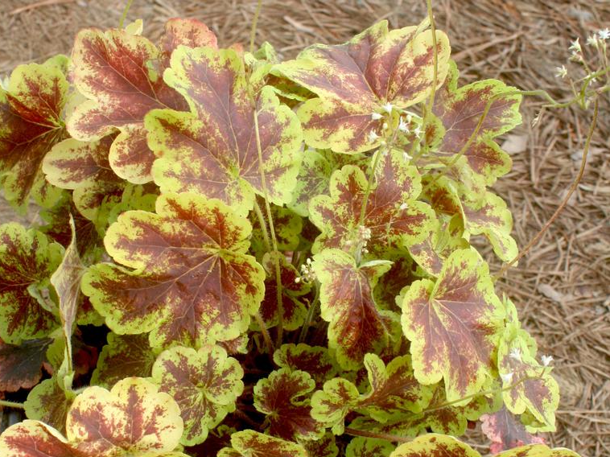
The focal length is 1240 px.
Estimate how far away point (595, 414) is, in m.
0.981
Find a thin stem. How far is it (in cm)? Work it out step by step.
Location: (272, 236)
Edges: (254, 110), (278, 347)
Size in the image = sqrt((278 - 254)^2 + (347 - 110)^2) = 238 px
True size ≈ 12.1 cm
Distance = focal length * true size / size in the image = 1240 * 12.1 / 238 = 63.0 cm
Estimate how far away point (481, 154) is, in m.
0.669
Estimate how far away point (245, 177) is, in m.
0.620
